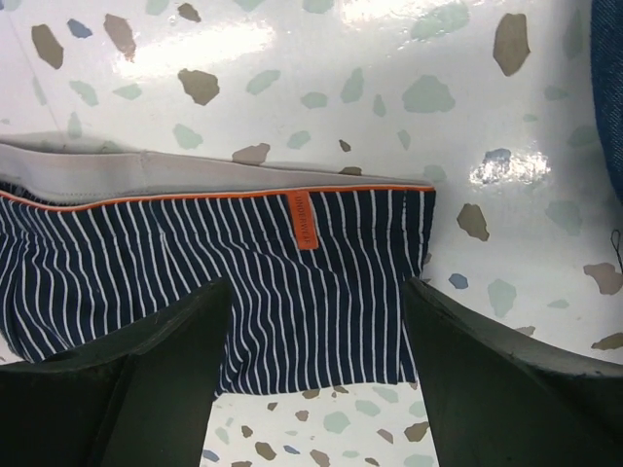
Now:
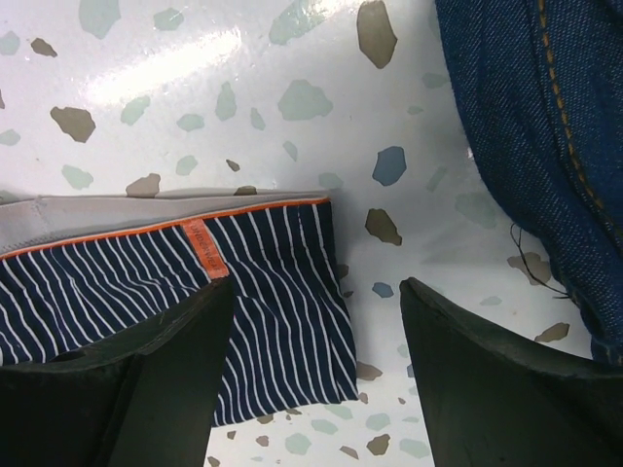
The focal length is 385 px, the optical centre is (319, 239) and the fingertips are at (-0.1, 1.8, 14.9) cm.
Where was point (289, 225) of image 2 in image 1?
[392, 208]
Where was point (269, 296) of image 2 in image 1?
[351, 273]
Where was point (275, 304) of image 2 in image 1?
[356, 281]
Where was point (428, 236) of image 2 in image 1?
[514, 236]
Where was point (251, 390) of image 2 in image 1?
[311, 362]
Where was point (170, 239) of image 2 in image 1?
[272, 207]
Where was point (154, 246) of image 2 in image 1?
[255, 211]
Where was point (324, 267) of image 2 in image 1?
[416, 251]
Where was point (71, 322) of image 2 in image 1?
[151, 274]
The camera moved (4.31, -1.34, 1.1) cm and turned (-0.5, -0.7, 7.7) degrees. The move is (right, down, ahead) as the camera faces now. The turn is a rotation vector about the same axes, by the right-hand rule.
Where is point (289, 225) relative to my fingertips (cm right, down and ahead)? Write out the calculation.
In image 1: (392, 208)
Lens distortion: small
Without the rotation = (392, 208) rotated by (0.5, 0.7, -7.7) degrees = (392, 195)
Parallax in x = 392 - 289 = 103 px
Pixels from centre = 392 - 319 = 73 px
Depth = (focal length * move right - pixels from centre * move ahead) / parallax = (385 * 4.31 - 73 * 1.1) / 103 = (1659.35 - 80.3) / 103 = 1579.05 / 103 = 15.3 cm
Right of the camera = (x - centre x) * depth / focal length = (289 - 319) * 15.3 / 385 = -1.2 cm
Down from the camera = (y - centre y) * depth / focal length = (225 - 239) * 15.3 / 385 = -0.6 cm
Offset = (right, down, depth) - fingertips = (-1.2, -0.6, 15.3) - (-0.1, 1.8, 14.9) = (-1.1, -2.4, 0.4) cm
If I closed now, would that point be between the fingertips? no
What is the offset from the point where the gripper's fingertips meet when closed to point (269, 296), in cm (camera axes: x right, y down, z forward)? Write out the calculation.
In image 1: (351, 273)
Lens distortion: small
Without the rotation = (351, 273) rotated by (0.5, 0.7, -7.7) degrees = (360, 265)
Parallax in x = 360 - 269 = 91 px
Pixels from centre = 360 - 319 = 41 px
Depth = (focal length * move right - pixels from centre * move ahead) / parallax = (385 * 4.31 - 41 * 1.1) / 91 = (1659.35 - 45.1) / 91 = 1614.25 / 91 = 17.7 cm
Right of the camera = (x - centre x) * depth / focal length = (269 - 319) * 17.7 / 385 = -2.3 cm
Down from the camera = (y - centre y) * depth / focal length = (296 - 239) * 17.7 / 385 = 2.6 cm
Offset = (right, down, depth) - fingertips = (-2.3, 2.6, 17.7) - (-0.1, 1.8, 14.9) = (-2.2, 0.8, 2.8) cm
If I closed now, would that point be between the fingertips? no
